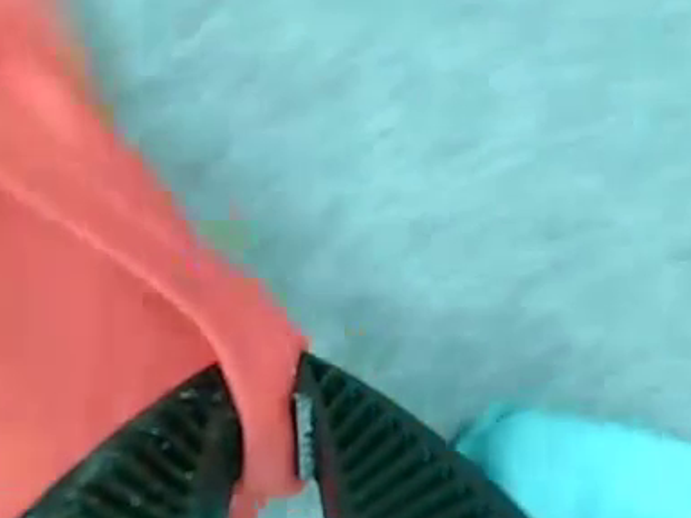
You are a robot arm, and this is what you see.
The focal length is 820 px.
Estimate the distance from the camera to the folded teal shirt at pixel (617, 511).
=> 26.4 cm
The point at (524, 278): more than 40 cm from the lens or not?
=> no
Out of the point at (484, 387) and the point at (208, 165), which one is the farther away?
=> the point at (484, 387)
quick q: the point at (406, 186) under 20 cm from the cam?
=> no
